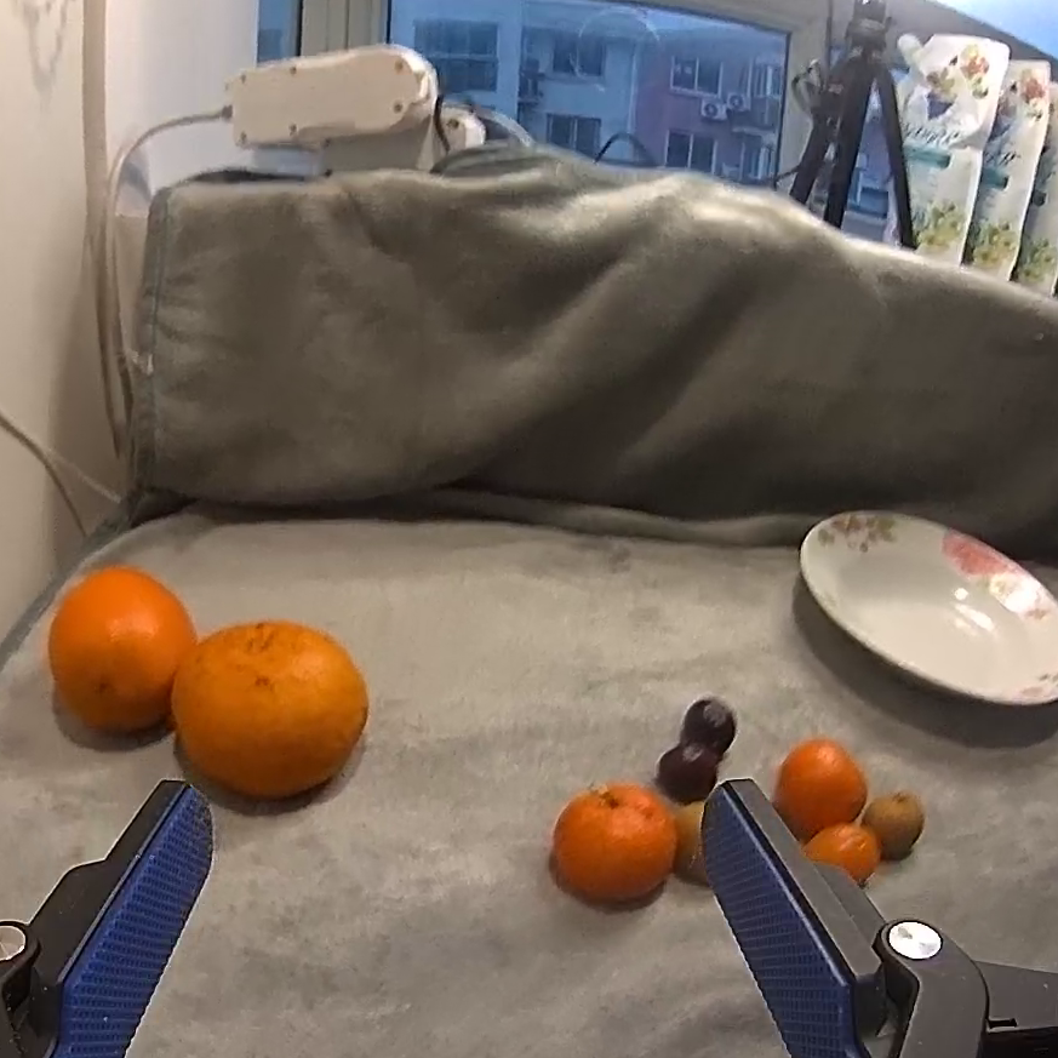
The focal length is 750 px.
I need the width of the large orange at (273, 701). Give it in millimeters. Probably around 72 millimeters.
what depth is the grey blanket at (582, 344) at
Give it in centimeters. About 37.8 centimeters.
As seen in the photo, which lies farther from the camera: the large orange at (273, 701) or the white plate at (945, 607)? My answer is the white plate.
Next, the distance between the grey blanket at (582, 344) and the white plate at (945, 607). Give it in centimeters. I get 26.8 centimeters.
